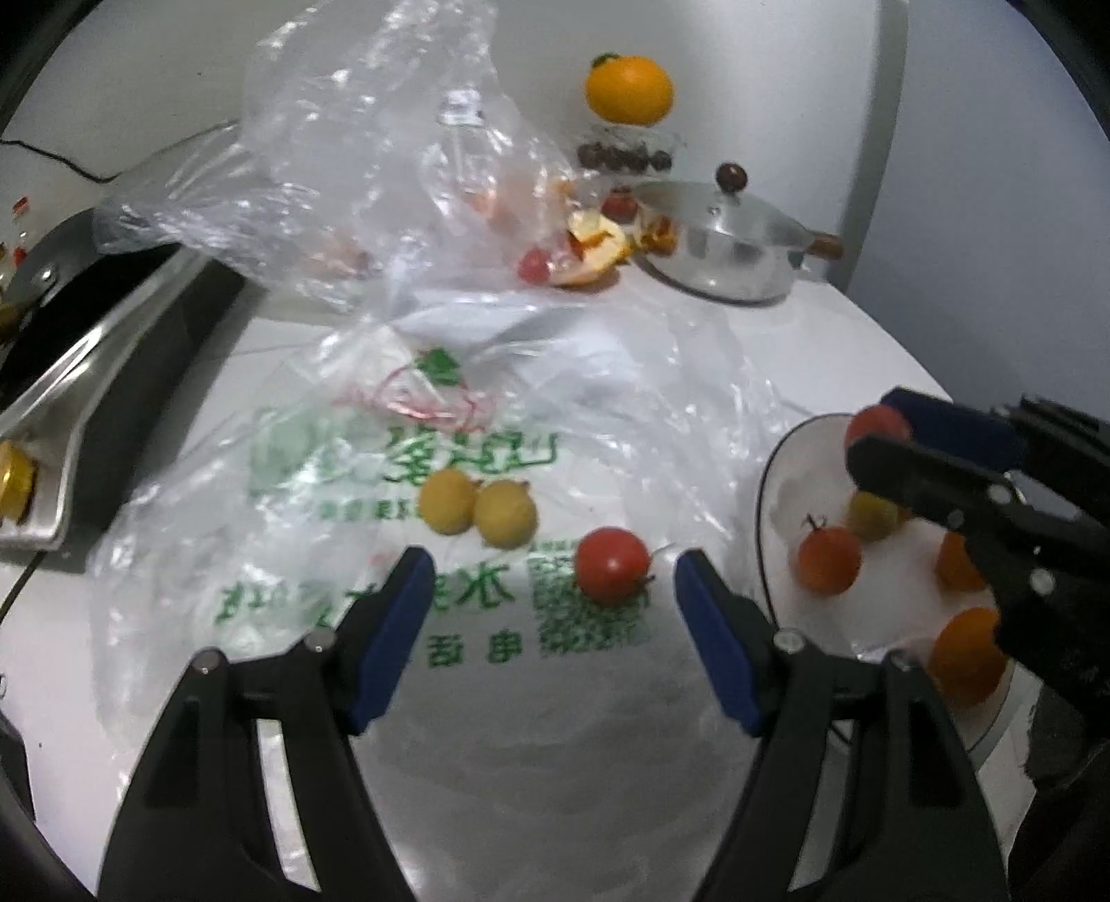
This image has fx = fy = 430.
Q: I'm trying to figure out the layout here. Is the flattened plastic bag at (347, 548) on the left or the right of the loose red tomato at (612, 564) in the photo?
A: Left
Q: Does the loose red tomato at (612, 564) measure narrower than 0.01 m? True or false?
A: False
